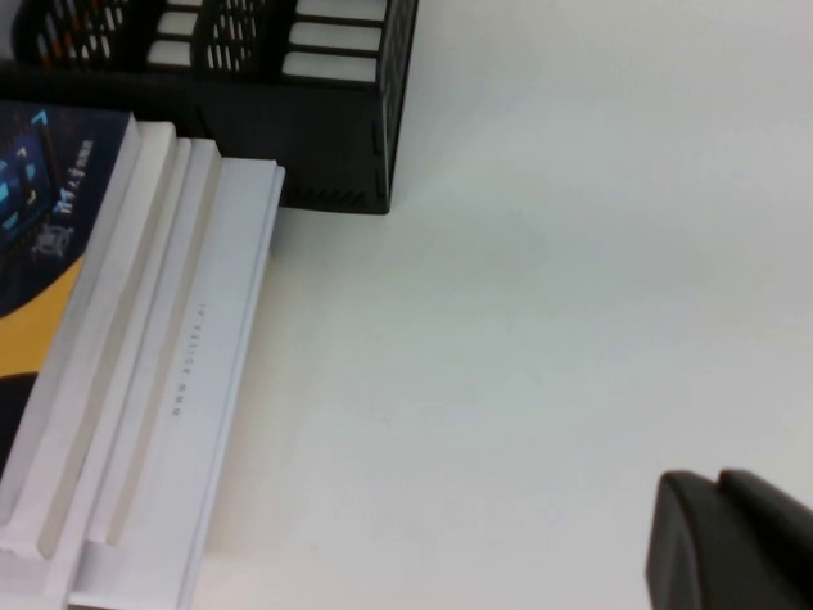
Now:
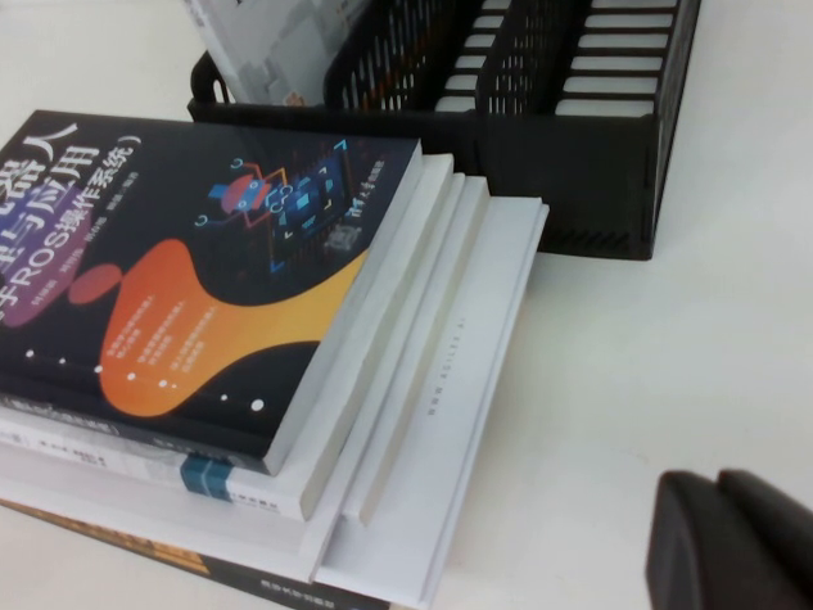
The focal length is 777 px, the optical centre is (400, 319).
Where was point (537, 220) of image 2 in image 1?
[274, 184]
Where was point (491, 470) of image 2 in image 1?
[245, 447]
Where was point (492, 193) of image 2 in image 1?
[223, 154]
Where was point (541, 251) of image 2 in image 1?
[282, 209]
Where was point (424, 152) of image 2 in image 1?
[140, 121]
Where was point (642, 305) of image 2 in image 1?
[382, 261]
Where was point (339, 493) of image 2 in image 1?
[82, 523]
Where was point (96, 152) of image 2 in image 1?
out of view
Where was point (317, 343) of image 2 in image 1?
[36, 374]
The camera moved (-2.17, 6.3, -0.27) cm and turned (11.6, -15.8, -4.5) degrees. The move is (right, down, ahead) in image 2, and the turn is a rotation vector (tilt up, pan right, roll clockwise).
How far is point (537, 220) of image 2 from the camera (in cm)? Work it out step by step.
In image 1: (274, 184)
Lens distortion: small
With the camera's turn undone = (274, 184) rotated by (-11.6, 15.8, 4.5) degrees = (495, 343)
Shift in y = 343 − 220 = 123 px
Pixels from centre = 343 − 319 = 24 px
Depth = (focal length × move down − pixels from centre × move ahead) ÷ shift = (777 × 6.3 − 24 × (-0.27)) ÷ 123 = (4895.1 − (-6.48)) ÷ 123 = 4901.58 ÷ 123 = 39.9 cm
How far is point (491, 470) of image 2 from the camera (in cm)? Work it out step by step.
In image 1: (245, 447)
Lens distortion: small
With the camera's turn undone = (245, 447) rotated by (-11.6, 15.8, 4.5) degrees = (443, 608)
Shift in y = 608 − 470 = 138 px
Pixels from centre = 608 − 319 = 289 px
Depth = (focal length × move down − pixels from centre × move ahead) ÷ shift = (777 × 6.3 − 289 × (-0.27)) ÷ 138 = (4895.1 − (-78.03)) ÷ 138 = 4973.13 ÷ 138 = 36.0 cm
